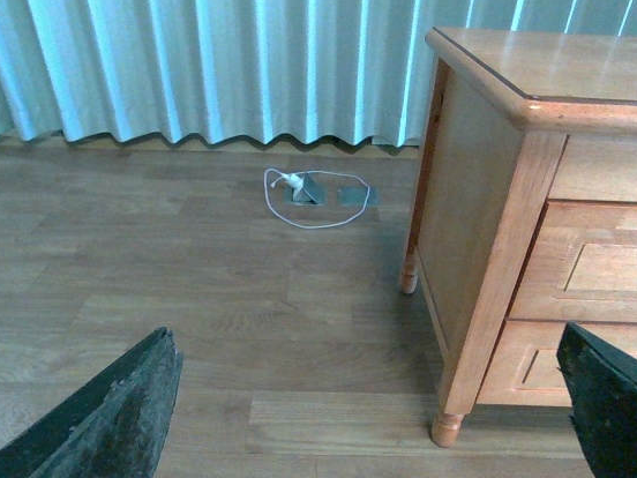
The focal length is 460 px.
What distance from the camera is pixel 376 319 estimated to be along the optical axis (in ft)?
2.995

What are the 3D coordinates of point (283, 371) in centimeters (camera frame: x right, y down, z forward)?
(-6.1, 22.8, 78.8)

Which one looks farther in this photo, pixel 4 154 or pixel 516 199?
pixel 4 154

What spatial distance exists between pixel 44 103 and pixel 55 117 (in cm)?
5.4

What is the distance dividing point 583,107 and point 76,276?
0.983m

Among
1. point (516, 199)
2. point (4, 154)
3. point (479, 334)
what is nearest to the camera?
point (516, 199)

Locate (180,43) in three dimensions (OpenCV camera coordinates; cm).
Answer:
(-42.8, -60.7, 144.3)

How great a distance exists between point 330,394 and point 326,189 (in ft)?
2.507

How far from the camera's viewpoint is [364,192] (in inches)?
55.06

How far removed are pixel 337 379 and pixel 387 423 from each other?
11.5cm

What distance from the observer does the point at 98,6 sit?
137.4cm

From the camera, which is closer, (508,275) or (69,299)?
(508,275)

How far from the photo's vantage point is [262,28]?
1401mm

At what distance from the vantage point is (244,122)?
159.5 centimetres

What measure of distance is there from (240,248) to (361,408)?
1.706 feet

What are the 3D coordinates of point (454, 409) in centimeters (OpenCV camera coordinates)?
(18.1, 22.8, 60.7)

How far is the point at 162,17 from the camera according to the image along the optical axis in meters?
1.401

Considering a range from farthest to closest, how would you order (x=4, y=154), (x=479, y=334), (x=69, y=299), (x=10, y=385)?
(x=4, y=154) → (x=69, y=299) → (x=10, y=385) → (x=479, y=334)

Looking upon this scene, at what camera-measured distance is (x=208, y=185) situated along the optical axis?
1397mm

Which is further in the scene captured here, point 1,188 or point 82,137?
point 82,137

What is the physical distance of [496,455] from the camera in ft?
2.145

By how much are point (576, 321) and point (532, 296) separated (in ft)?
0.224

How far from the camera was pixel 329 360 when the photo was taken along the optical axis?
0.812m
